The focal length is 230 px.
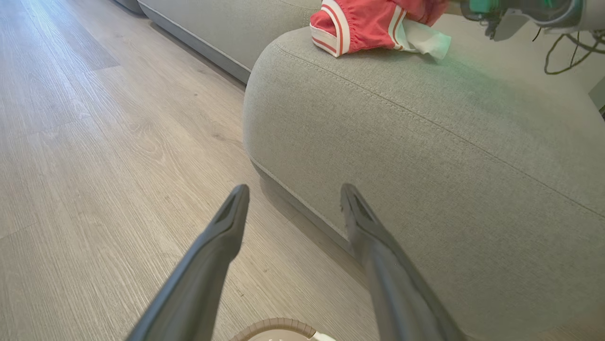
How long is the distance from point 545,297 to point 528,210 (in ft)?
0.355

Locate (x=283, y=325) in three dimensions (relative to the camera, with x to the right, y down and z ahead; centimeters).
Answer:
(-1.8, 18.1, 25.2)

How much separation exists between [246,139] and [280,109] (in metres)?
0.133

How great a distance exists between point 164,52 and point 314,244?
3.468 ft

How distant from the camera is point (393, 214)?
0.295 m

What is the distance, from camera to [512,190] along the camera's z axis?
220mm

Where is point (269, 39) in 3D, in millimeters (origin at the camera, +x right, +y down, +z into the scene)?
(-84, -344, 640)

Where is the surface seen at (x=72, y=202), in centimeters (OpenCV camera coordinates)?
(-47.4, 8.4, 46.3)

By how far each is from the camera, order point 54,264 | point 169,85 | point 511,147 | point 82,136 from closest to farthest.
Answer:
point 511,147 < point 54,264 < point 82,136 < point 169,85

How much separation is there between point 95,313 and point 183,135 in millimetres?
445

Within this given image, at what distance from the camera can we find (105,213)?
460 millimetres

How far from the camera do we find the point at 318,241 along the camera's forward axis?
49.4 centimetres

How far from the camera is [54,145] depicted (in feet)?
1.830

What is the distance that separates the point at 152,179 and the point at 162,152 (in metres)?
0.094

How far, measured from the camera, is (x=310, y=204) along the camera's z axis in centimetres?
40.2

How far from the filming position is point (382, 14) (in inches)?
11.16

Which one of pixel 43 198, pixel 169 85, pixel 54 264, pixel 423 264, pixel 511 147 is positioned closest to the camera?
pixel 511 147

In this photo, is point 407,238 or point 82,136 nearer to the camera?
point 407,238

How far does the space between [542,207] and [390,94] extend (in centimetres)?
18.9

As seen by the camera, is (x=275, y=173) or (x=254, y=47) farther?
(x=254, y=47)

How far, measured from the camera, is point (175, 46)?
41.89 inches

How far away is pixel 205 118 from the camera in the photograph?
2.380 ft

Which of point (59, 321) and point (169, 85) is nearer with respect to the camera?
point (59, 321)
